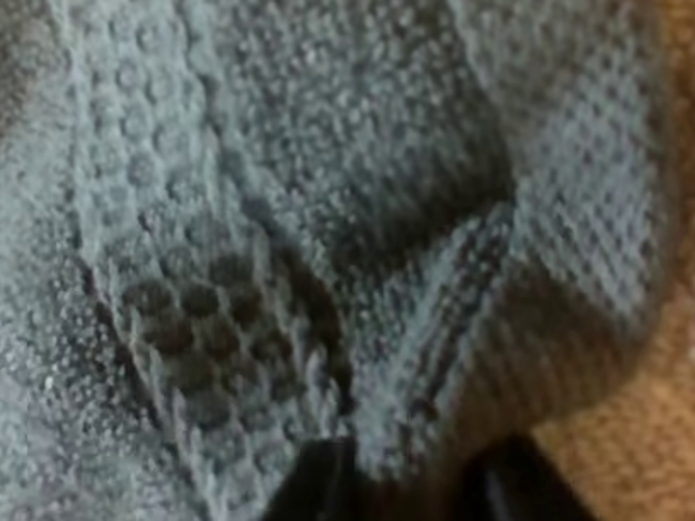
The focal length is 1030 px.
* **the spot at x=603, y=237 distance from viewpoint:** 12.9 centimeters
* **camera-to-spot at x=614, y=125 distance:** 12.6 centimeters
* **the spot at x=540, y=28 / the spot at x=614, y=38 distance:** 0.9 centimeters
